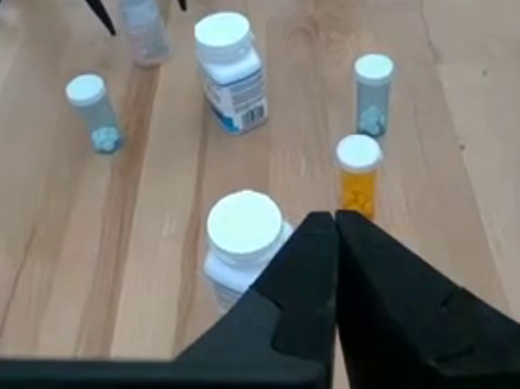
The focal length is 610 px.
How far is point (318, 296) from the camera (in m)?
0.07
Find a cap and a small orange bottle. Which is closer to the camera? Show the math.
Cap: at (245, 219), depth ≈ 31.7 cm
Small orange bottle: at (358, 152), depth ≈ 36.9 cm
Depths: 31.7 < 36.9
Answer: cap
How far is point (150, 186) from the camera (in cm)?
44.3
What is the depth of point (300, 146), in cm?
45.6
